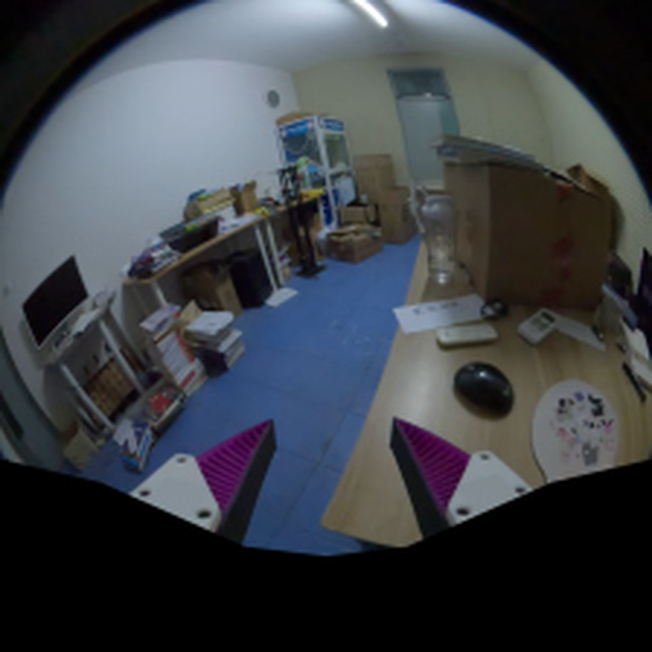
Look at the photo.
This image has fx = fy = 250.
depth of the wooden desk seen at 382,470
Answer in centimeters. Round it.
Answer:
Around 26 cm
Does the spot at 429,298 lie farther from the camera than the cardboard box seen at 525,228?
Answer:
Yes
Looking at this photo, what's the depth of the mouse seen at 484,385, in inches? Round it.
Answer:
Around 12 in
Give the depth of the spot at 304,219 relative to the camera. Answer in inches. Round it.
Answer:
Around 102 in
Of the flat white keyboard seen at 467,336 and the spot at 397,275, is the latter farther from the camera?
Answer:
Yes
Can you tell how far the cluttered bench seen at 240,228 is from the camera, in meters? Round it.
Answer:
Around 1.94 m
